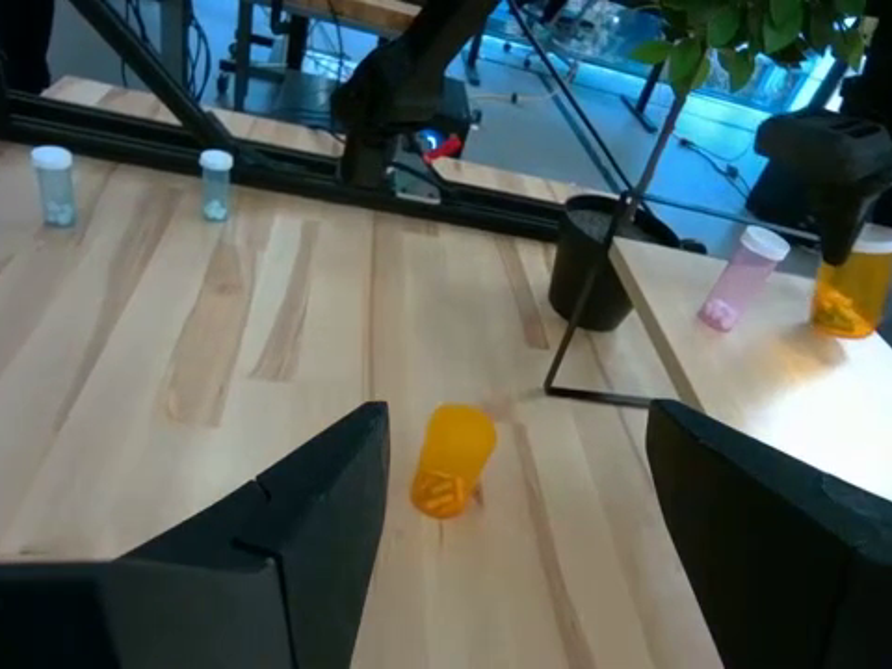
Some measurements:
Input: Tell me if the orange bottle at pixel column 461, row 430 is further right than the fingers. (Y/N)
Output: N
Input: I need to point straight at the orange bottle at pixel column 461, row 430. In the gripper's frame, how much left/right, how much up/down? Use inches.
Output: Left: 0.8 inches, down: 5.1 inches
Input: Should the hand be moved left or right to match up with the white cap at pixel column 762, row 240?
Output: Right
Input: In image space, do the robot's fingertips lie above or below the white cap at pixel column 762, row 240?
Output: Below
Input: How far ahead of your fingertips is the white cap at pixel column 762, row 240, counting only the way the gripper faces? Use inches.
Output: 9.6 inches
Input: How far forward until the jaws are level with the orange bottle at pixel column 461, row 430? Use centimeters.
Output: 22.4 centimeters
